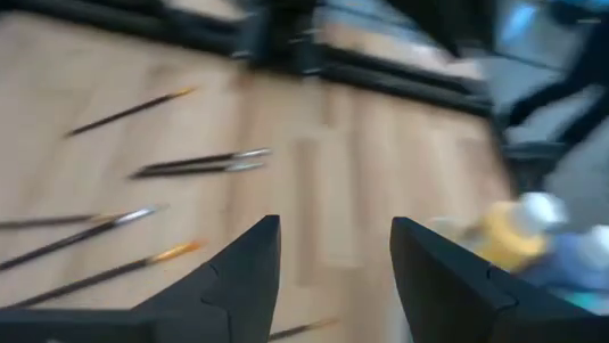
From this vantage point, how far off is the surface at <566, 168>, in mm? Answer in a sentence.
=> The surface at <566, 168> appears at a camera distance of 2149 millimeters.
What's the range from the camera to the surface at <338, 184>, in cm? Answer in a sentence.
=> Along the camera's viewing axis, the surface at <338, 184> is 45.2 centimeters out.
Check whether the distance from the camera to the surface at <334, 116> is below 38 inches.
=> Yes.
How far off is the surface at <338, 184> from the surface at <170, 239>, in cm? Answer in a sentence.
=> Measured point to point, the surface at <170, 239> and the surface at <338, 184> are 20.4 centimeters apart.
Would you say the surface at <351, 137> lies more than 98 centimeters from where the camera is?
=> No.
